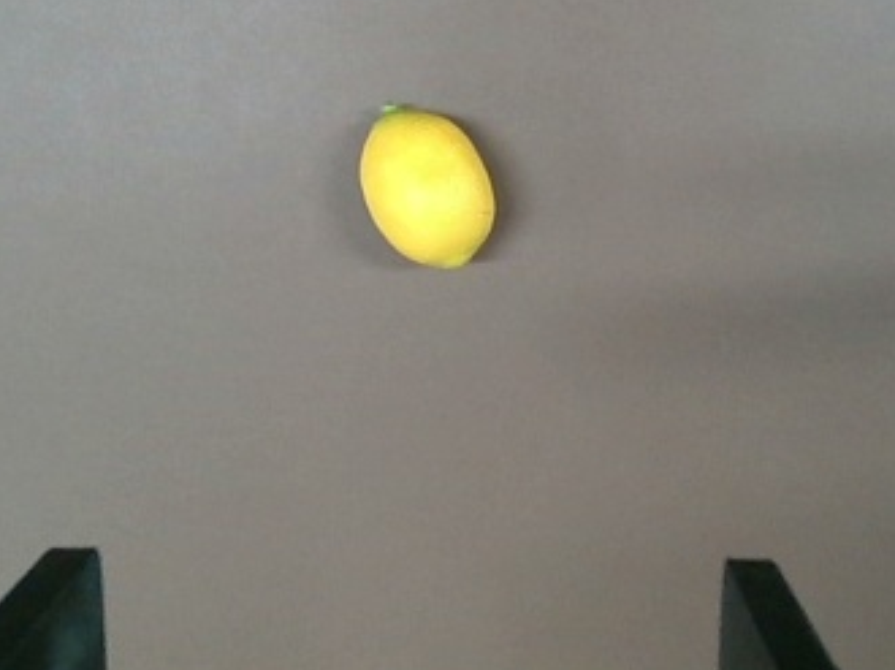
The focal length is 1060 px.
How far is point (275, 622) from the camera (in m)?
0.59
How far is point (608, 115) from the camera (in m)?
0.56
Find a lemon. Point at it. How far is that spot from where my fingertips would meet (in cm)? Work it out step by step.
Where the fingertips would meet: at (414, 609), depth ≈ 16.4 cm
Lemon: at (427, 180), depth ≈ 52.7 cm
Forward = object depth − fingertip depth = 52.7 − 16.4 = 36.3 cm
Right of the fingertips ≈ -1.6 cm
Down from the fingertips ≈ -7.8 cm
Total distance = √(forward² + right² + down²) = √(36.3² + (-1.6)² + (-7.8)²) = 37.2 cm
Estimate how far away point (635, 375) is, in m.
0.58
